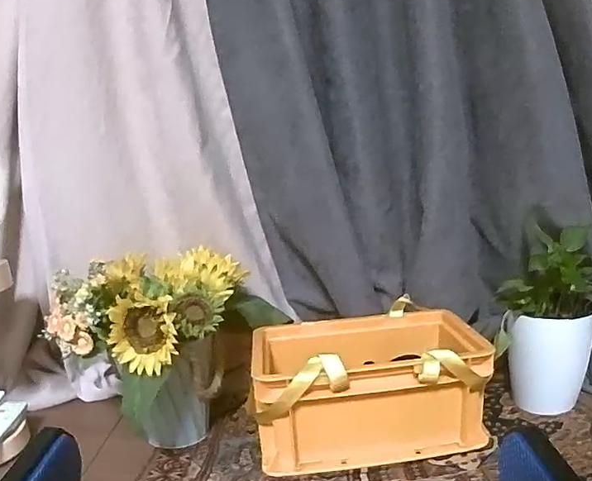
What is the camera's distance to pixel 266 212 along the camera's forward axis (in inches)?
33.19

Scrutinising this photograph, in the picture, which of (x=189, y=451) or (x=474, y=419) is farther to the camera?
(x=189, y=451)

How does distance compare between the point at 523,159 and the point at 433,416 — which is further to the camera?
the point at 523,159

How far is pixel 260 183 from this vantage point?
0.823 meters

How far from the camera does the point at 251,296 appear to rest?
77.8 cm

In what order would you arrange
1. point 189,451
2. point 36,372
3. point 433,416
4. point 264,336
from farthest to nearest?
point 36,372
point 264,336
point 189,451
point 433,416

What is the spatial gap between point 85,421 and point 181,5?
70.0cm

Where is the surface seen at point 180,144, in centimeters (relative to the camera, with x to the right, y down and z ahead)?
(-17.3, -14.7, 74.6)

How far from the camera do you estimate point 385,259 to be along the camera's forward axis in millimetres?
798

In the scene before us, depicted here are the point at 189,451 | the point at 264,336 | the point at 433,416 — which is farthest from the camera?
the point at 264,336

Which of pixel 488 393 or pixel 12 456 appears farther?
pixel 488 393

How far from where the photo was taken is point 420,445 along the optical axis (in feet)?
1.931

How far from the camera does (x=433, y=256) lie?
0.755 meters

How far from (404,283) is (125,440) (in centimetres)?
50.3

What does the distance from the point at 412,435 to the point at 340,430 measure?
3.67 inches

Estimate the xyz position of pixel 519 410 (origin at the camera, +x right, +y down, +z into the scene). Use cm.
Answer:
(33.8, 24.9, 68.0)

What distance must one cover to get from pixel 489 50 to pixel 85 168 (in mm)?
656

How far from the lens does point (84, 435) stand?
0.700 m

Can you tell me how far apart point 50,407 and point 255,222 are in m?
0.498

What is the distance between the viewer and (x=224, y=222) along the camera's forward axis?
769 millimetres

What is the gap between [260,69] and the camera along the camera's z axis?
29.40 inches

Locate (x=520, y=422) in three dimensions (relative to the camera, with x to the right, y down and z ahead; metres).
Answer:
(0.319, 0.252, 0.635)

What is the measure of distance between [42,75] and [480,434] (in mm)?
830
